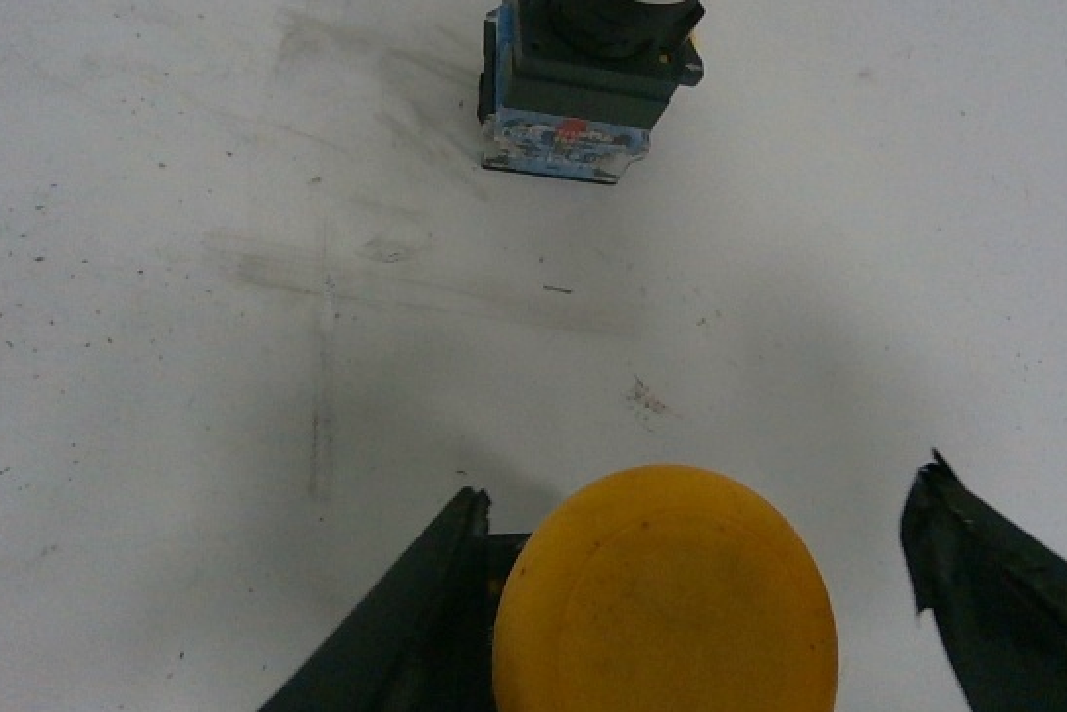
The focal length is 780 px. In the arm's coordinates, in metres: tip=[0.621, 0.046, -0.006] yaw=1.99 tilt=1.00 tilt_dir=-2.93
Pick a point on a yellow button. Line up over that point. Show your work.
Yellow button: at (665, 624)
Where the gripper would land: (665, 494)
Offset right in the image: about -0.007 m
Offset up in the image: about -0.018 m
Image right, in the arm's axes = (cos(yaw), sin(yaw)) = (cos(1.99), sin(1.99)) = (-0.407, 0.913)
Image up, in the arm's axes = (-sin(yaw), cos(yaw)) = (-0.913, -0.407)
Move = offset right * image right + offset up * image up = -0.007 * (-0.407, 0.913) + (-0.018) * (-0.913, -0.407) = (0.019, 0.001) m
Target = tip + move = (0.621, 0.046) + (0.019, 0.001) = (0.640, 0.047) m
Length of the move = sqrt(0.019^2 + 0.001^2) = 0.019 m
Lined up already (within 0.02 m)? 0.019 < 0.02, so yes
